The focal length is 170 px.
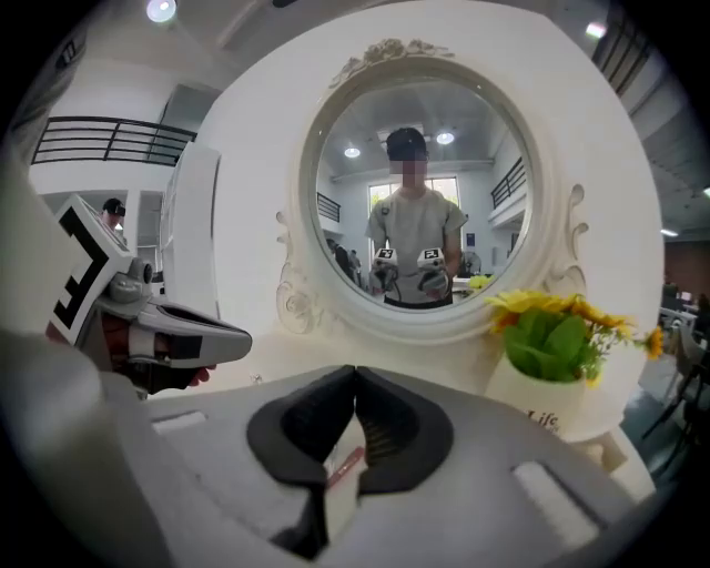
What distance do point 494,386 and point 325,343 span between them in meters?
0.32

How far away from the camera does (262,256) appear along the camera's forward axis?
17.05 inches

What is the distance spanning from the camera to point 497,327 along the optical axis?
18.9 cm

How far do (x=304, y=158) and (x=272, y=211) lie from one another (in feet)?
0.51

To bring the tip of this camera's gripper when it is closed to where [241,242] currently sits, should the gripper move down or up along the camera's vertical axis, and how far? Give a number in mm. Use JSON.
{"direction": "up", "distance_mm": 194}

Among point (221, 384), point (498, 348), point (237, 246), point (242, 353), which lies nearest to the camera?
point (242, 353)

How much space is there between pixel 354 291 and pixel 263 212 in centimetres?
33.9

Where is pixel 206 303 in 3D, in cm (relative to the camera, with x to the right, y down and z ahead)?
(-95.7, 12.3, 87.0)

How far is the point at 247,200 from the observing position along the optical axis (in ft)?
1.47

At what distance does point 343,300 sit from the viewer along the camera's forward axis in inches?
12.42

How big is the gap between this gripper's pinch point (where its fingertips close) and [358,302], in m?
0.21

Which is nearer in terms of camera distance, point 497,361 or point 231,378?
point 497,361

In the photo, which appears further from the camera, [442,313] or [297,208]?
[297,208]

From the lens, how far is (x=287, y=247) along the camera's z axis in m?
0.38

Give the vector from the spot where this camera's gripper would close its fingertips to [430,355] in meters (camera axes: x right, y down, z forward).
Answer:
(0.140, 0.072, 0.159)

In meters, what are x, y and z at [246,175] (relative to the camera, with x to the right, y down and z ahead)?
(-0.363, -0.364, 0.445)

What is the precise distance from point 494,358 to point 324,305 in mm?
337

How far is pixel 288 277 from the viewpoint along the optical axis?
0.39 m

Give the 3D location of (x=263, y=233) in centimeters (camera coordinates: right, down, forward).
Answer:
(-25.4, -14.1, 42.0)

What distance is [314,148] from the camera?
33.3 centimetres

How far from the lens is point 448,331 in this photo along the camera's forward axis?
0.23m

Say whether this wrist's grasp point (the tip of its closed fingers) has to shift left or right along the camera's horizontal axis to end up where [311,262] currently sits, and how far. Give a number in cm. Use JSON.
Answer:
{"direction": "left", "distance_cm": 8.6}

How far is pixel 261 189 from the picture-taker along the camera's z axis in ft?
1.34

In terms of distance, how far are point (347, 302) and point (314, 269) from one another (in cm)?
10.1

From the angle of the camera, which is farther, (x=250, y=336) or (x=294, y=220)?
(x=294, y=220)

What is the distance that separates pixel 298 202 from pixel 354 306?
0.847 ft

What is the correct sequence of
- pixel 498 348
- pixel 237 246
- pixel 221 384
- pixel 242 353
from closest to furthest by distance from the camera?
pixel 242 353, pixel 498 348, pixel 221 384, pixel 237 246
